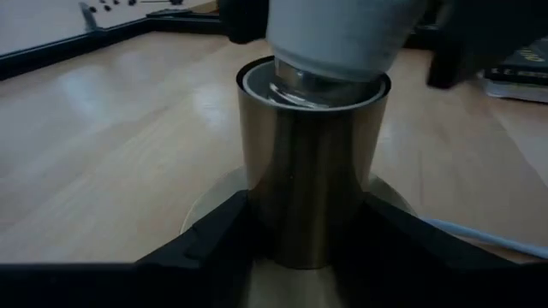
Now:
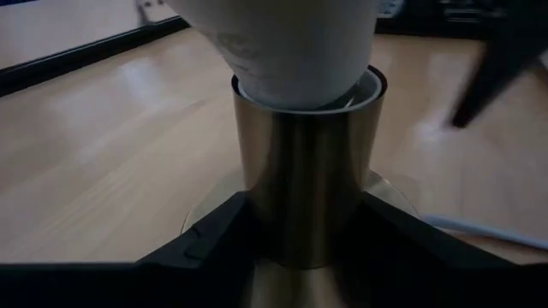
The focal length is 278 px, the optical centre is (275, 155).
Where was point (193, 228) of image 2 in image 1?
on the gripper
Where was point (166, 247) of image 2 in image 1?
on the gripper
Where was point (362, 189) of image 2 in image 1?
on the gripper
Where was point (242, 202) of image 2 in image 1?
on the gripper
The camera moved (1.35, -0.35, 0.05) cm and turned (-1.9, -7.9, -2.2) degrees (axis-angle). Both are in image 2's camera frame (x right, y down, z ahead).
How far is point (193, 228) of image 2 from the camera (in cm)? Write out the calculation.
Match in image 1: it moves with the camera, so can't triangulate
Estimated depth ~ 7.3 cm
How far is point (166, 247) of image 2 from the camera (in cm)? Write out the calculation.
Match in image 1: it moves with the camera, so can't triangulate
Estimated depth ~ 6.4 cm
